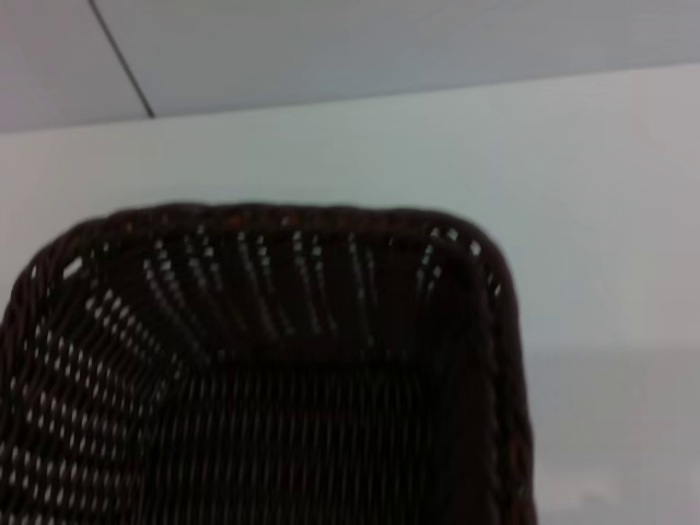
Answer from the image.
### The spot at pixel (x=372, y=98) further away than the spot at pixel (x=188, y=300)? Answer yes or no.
Yes.

